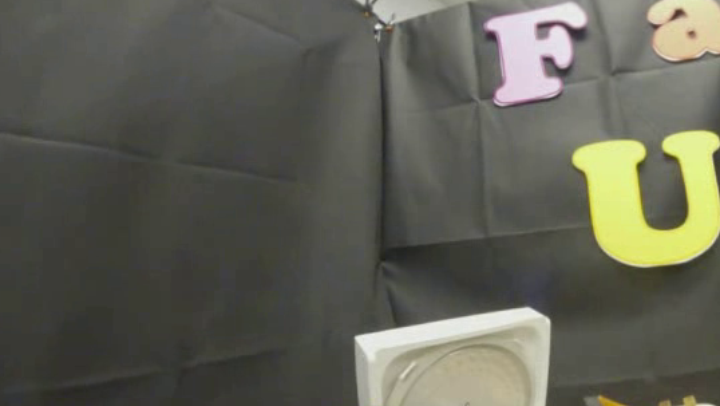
> The point at (685, 233) closer than 37 cm to the lens? (yes/no)
no
> Depth-wise, the point at (568, 52) or the point at (478, 50): which comes first?
the point at (568, 52)
> How far back from the lens is the point at (531, 18)?
about 109.1 cm
> distance camera the point at (580, 14)
about 99.0 cm
> distance from camera to the point at (423, 164)?
about 116.3 cm
> How far does the camera sit from the point at (465, 44)?
about 121.0 cm
